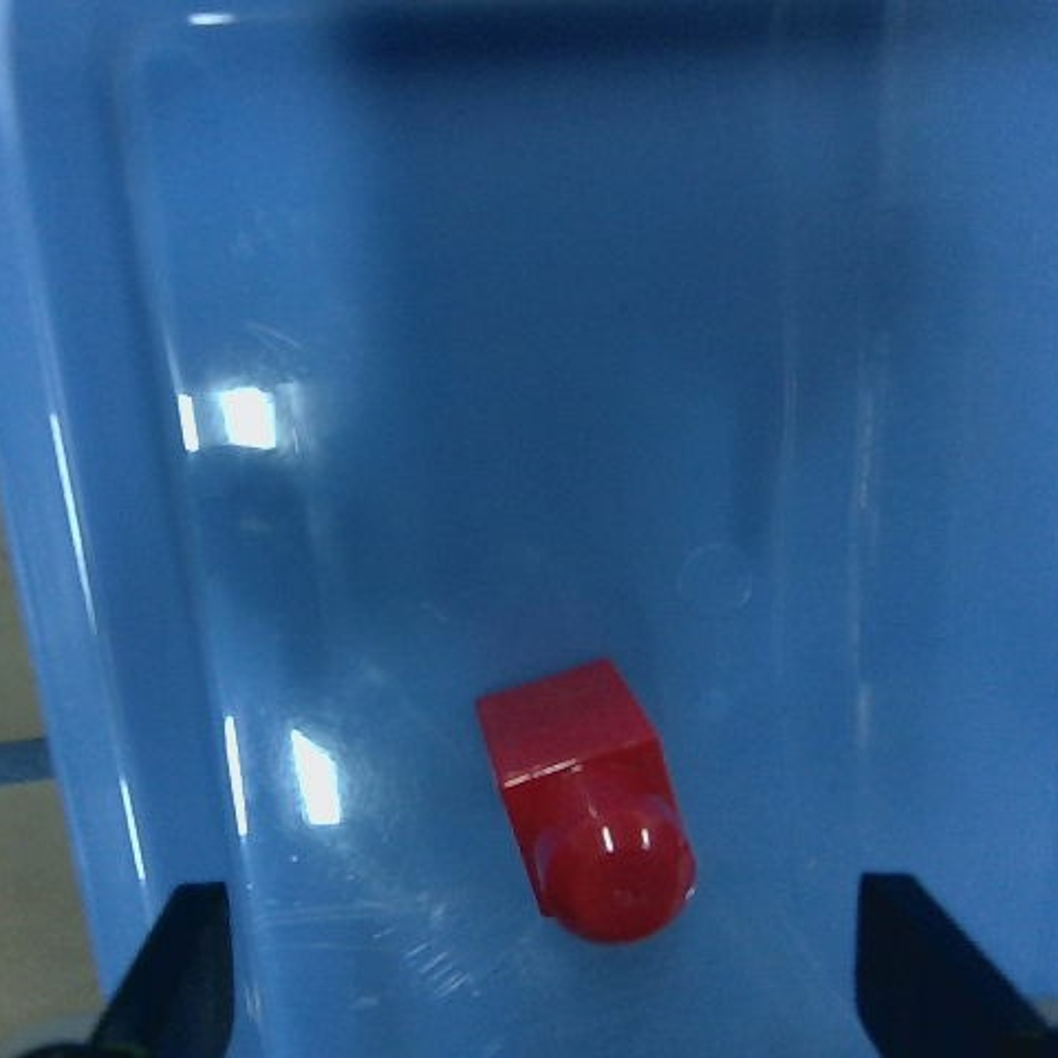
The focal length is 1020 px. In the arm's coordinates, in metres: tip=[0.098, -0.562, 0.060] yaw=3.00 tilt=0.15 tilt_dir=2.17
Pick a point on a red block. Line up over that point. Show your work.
Red block: pixel (571, 739)
Going straight down, the gripper lands at: (515, 829)
Offset right in the picture ≈ 0.013 m
Offset up in the picture ≈ 0.011 m
Picture right, in the arm's axes = (cos(yaw), sin(yaw)) = (cos(3.00), sin(3.00)) = (-0.990, 0.141)
Picture up, in the arm's axes = (-sin(yaw), cos(yaw)) = (-0.141, -0.990)
Move = offset right · picture right + offset up · picture up = 0.013 · (-0.990, 0.141) + 0.011 · (-0.141, -0.990) = (-0.014, -0.009) m
Goal = tip + move = (0.098, -0.562) + (-0.014, -0.009) = (0.084, -0.571) m
Length of the move = √((-0.014)² + (-0.009)²) = 0.017 m
Lined up already (within 0.02 m)? 0.017 < 0.02, so yes
